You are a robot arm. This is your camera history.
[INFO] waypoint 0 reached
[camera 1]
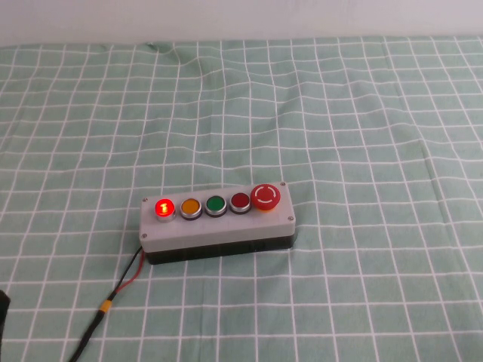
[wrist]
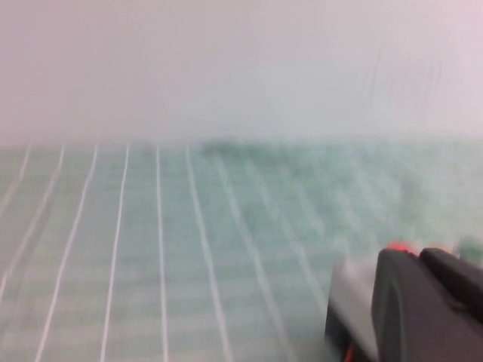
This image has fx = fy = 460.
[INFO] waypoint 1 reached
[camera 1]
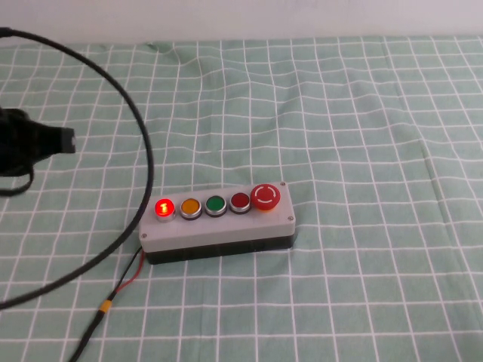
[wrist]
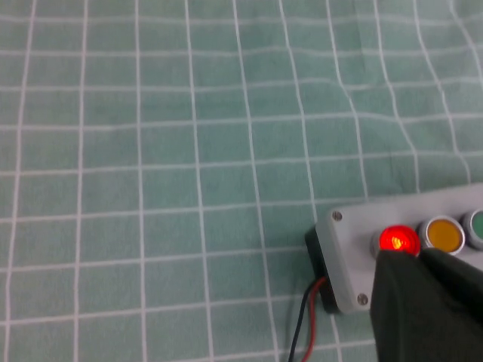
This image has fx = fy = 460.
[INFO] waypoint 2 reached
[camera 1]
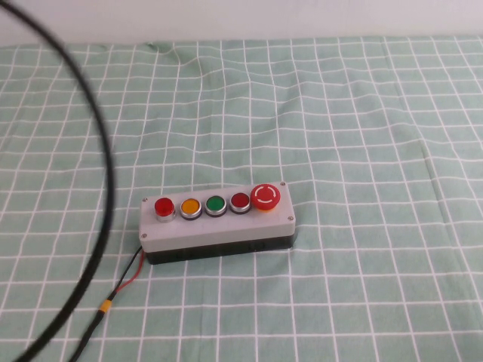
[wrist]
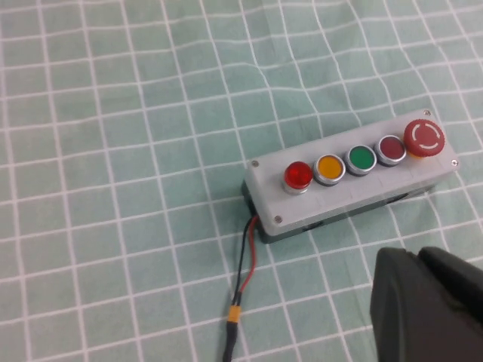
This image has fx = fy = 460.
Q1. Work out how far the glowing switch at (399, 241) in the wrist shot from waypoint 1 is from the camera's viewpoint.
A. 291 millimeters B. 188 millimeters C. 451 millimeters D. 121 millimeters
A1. A

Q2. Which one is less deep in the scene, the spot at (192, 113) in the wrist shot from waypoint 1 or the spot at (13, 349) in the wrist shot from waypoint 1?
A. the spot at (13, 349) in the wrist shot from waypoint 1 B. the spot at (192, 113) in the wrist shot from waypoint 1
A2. A

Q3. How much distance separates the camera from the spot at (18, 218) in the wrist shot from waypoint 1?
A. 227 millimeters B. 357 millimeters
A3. B

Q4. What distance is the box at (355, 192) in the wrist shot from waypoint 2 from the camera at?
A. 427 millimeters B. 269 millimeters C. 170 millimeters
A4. A

